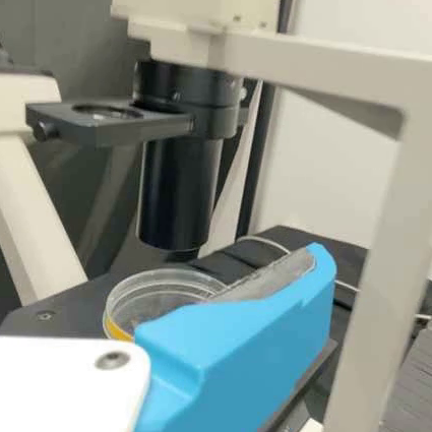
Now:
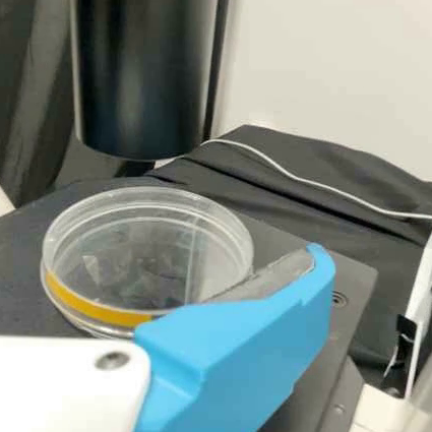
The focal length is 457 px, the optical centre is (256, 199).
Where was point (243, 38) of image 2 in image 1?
[280, 152]
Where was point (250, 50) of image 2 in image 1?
[286, 162]
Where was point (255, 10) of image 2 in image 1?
[291, 131]
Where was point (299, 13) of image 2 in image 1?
[327, 134]
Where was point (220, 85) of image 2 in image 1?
[259, 190]
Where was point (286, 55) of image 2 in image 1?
[316, 167]
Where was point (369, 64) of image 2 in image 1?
[387, 178]
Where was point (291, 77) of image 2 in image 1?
[320, 186]
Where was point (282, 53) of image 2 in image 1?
[312, 165]
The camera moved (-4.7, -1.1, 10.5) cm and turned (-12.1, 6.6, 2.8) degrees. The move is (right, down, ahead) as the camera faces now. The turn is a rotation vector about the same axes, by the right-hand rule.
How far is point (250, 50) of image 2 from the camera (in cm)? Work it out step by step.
Match in image 1: (286, 162)
Lens distortion: small
Corrected for the turn = (286, 162) rotated by (12.1, -6.6, -2.8) degrees = (229, 61)
Parallax in x = 229 - 250 = -21 px
Pixels from centre = 229 - 256 = -27 px
Depth = (focal length × move right - pixels from centre × move ahead) / parallax = (457 × (-4.7) - (-27) × 10.5) / (-21) = (-2147.9 - (-283.5)) / (-21) = -1864.4 / (-21) = 88.8 cm
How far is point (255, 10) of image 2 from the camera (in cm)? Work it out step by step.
Match in image 1: (291, 131)
Lens distortion: small
Corrected for the turn = (291, 131) rotated by (12.1, -6.6, -2.8) degrees = (233, 27)
Parallax in x = 233 - 255 = -22 px
Pixels from centre = 233 - 256 = -23 px
Depth = (focal length × move right - pixels from centre × move ahead) / parallax = (457 × (-4.7) - (-23) × 10.5) / (-22) = (-2147.9 - (-241.5)) / (-22) = -1906.4 / (-22) = 86.7 cm
